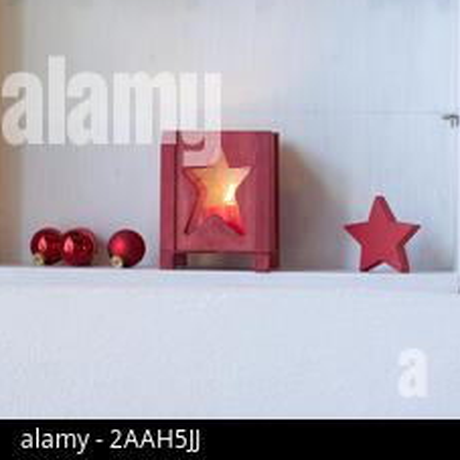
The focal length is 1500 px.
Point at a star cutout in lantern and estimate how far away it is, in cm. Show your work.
Pixel: (217, 193)
Edge pixels: (215, 215), (219, 150)
Apparent size = √((219 - 215)² + (215 - 150)²) = 65 px
Actual size ≈ 5.6 cm
Depth = focal length · actual size / apparent size = 1500 · 5.6 / 65 = 129.2 cm
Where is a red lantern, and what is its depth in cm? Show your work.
Pixel: (221, 197)
Edge pixels: (217, 252), (225, 132)
Apparent size = √((225 - 217)² + (252 - 132)²) = 120 px
Actual size ≈ 10.3 cm
Depth = focal length · actual size / apparent size = 1500 · 10.3 / 120 = 128.8 cm
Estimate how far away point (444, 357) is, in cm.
128.1
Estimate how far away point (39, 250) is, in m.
1.310
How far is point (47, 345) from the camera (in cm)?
129.5
